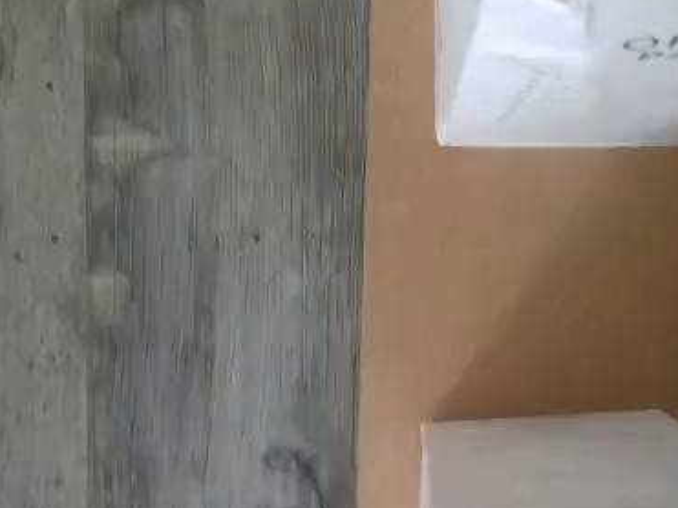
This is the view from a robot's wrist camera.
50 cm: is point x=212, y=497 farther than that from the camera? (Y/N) N
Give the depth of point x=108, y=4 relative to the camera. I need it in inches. 14.5 in
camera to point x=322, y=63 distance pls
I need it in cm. 36.7 cm
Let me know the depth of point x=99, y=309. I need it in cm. 36.9 cm
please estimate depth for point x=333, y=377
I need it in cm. 36.6 cm
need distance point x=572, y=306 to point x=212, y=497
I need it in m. 0.145 m
